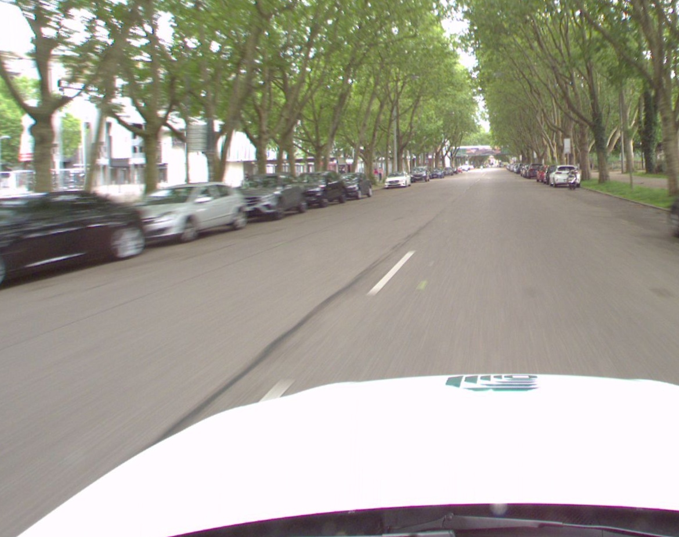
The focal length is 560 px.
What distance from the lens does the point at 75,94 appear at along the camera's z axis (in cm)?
2614

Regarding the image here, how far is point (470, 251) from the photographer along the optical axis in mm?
9792

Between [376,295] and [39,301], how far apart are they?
4539 mm

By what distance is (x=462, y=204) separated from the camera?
21349 mm

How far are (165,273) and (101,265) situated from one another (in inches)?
116

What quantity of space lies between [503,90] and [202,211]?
5004 centimetres

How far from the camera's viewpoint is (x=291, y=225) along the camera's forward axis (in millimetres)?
17436

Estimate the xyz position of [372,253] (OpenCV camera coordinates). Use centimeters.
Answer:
(64, -25, 1018)

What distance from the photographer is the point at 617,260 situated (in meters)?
8.07

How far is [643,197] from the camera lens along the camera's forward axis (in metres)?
20.7

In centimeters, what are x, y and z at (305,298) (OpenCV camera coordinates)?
(-32, 32, 708)

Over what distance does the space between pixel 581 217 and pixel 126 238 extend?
429 inches

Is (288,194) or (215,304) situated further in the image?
(288,194)

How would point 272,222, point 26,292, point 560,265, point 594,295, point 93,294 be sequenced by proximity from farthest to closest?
point 272,222 > point 26,292 > point 93,294 > point 560,265 > point 594,295

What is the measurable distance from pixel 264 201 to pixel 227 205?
10.5 feet

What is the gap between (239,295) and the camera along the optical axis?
7.61m

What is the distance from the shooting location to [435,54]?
45.9 meters

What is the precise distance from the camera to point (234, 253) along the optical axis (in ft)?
38.4

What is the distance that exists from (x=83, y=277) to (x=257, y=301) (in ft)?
15.0

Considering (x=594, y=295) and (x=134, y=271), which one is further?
(x=134, y=271)

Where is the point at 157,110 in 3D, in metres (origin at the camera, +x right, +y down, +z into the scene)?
(-9.48, -8.60, 32.99)

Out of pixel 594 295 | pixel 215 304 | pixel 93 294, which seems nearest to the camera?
pixel 594 295

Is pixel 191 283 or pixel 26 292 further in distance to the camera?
pixel 26 292
